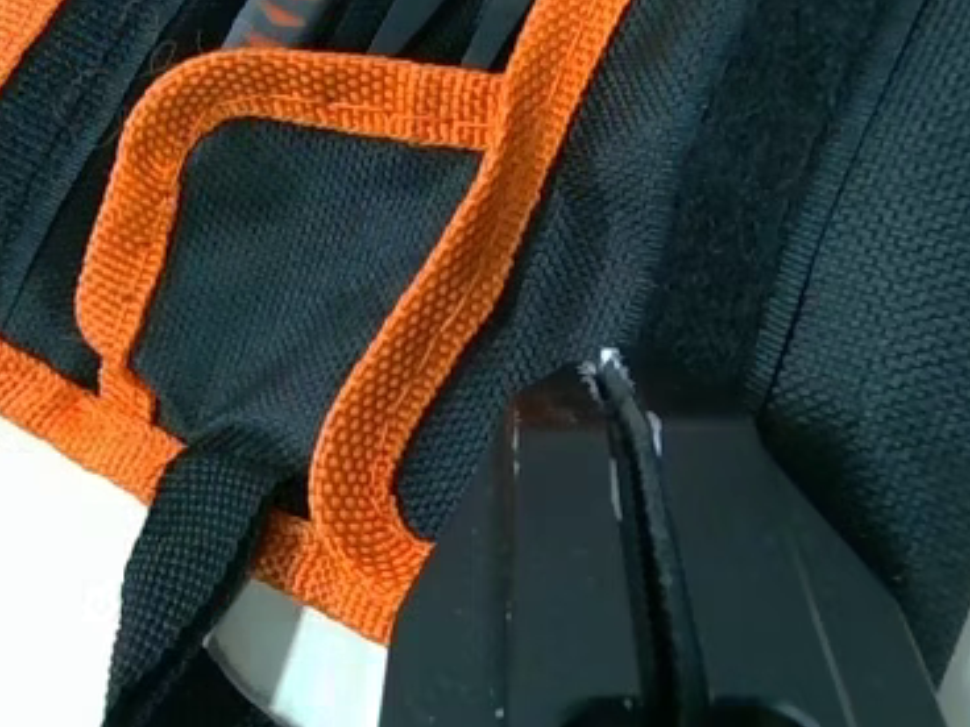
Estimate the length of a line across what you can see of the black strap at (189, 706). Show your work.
Real span ≈ 1.7 cm
Opposite edges: (109, 692), (275, 722)
Apparent span = √((275 − 109)² + (722 − 692)²) = 169 px
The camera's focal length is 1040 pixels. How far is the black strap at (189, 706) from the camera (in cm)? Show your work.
Distance from the camera = focal length × real span / apparent span = 1040 × 1.7 / 169 = 10.5 cm
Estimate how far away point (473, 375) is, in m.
0.111
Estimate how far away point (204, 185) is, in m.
0.132
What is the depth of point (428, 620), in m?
0.066
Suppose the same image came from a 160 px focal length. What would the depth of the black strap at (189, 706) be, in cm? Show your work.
Distance from the camera = focal length × real span / apparent span = 160 × 1.7 / 169 = 1.6 cm
